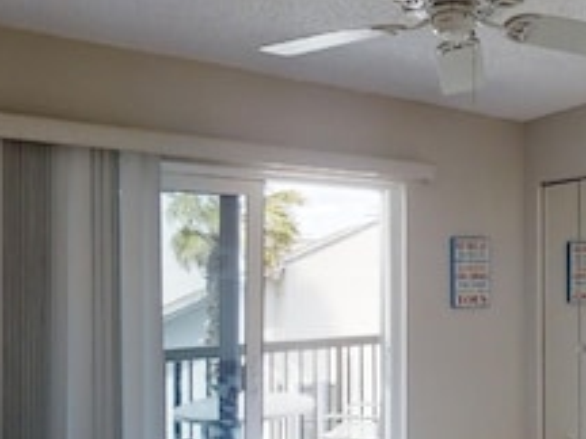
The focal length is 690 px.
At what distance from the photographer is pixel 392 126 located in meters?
3.77

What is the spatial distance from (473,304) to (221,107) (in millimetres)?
1759

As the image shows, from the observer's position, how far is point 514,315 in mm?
4005

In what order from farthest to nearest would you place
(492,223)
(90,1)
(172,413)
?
(492,223) → (172,413) → (90,1)

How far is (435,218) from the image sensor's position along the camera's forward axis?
3845 mm

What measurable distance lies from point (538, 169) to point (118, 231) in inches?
93.2

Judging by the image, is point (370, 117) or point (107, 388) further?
point (370, 117)

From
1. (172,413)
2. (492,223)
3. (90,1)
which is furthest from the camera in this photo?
(492,223)

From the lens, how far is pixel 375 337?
4.47m

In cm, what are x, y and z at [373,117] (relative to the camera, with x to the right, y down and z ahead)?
(46, -54, 372)

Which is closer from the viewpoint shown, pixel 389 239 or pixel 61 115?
pixel 61 115

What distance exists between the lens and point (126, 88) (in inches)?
129

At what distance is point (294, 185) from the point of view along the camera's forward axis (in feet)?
12.1

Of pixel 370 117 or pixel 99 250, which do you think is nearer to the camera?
pixel 99 250

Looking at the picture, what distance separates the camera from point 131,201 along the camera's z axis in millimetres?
3199

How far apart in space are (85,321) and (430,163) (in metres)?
1.90

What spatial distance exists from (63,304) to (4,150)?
641mm

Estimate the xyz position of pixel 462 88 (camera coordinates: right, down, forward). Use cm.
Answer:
(54, -41, 211)

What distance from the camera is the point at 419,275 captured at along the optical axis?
377 centimetres

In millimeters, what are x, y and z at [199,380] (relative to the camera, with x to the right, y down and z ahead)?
(-392, 761, 3373)

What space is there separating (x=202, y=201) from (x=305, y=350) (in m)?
1.47

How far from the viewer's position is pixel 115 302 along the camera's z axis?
3.15m

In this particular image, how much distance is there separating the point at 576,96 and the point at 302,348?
227cm
